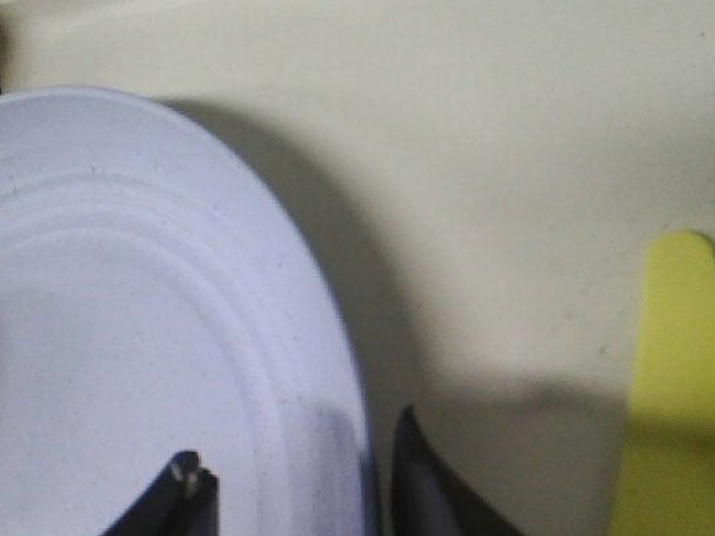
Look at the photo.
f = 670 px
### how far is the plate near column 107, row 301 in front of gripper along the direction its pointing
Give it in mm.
81 millimetres along the approach axis.

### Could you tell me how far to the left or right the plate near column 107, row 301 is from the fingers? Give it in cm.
Maybe 5.4 centimetres to the left.

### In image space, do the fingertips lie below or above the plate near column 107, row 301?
The fingertips appear below the plate near column 107, row 301 in the 2D image.

